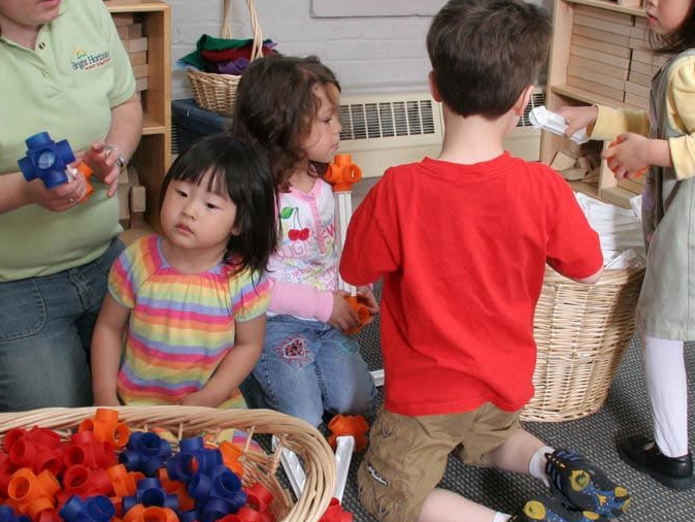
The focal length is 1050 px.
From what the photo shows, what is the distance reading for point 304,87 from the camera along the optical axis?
213 cm

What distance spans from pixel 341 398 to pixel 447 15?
2.91ft

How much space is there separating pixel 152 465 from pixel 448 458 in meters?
0.71

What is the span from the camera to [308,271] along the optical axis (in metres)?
2.25

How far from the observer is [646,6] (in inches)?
78.5

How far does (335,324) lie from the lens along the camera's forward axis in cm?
225

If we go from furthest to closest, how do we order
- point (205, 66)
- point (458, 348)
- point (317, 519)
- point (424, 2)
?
point (424, 2), point (205, 66), point (458, 348), point (317, 519)

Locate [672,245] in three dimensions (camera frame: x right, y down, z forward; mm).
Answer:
(629, -31, 2036)

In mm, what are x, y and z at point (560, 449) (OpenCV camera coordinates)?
(428, 379, 2113)

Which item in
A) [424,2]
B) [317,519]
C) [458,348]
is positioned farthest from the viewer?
[424,2]

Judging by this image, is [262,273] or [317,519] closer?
[317,519]

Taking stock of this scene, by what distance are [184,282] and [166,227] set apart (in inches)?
4.5

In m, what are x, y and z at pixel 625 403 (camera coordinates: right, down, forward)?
(0.65, 0.33, 2.45)

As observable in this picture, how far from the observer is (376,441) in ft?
6.30

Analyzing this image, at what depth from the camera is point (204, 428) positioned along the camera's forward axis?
1774 mm

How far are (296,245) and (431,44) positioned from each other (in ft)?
2.14

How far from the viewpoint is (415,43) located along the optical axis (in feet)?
12.8

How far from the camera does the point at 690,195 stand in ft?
6.62

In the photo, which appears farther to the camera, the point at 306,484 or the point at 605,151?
the point at 605,151

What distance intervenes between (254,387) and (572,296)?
70cm

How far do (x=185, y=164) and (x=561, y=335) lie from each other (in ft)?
2.83

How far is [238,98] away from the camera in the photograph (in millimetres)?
2198

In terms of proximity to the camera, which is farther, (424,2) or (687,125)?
(424,2)
